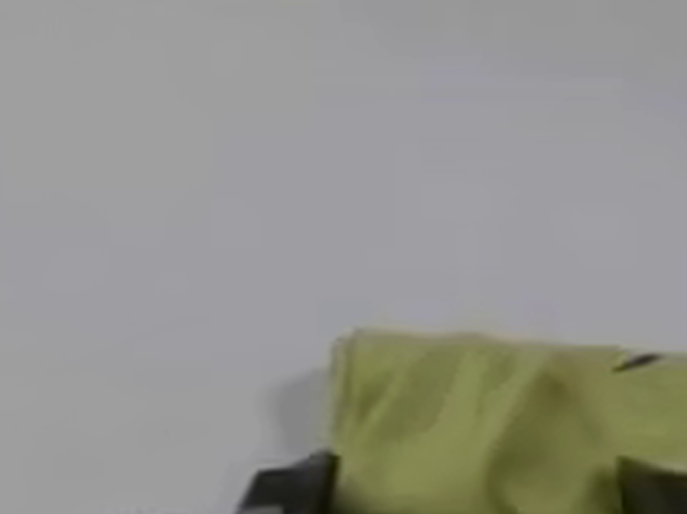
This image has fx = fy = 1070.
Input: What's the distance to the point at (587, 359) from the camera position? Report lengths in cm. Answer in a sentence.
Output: Seen from the camera, the point at (587, 359) lies at a depth of 26.5 cm.
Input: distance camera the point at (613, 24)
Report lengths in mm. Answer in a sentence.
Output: The camera sees the point at (613, 24) at a depth of 459 mm.
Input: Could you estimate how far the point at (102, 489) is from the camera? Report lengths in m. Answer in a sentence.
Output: From the viewpoint of this photo, the point at (102, 489) is 0.238 m away.
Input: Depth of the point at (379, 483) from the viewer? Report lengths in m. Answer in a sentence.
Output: The distance between the lens and the point at (379, 483) is 0.244 m.
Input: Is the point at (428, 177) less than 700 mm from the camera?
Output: Yes.
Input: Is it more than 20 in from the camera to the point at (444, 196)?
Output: No.
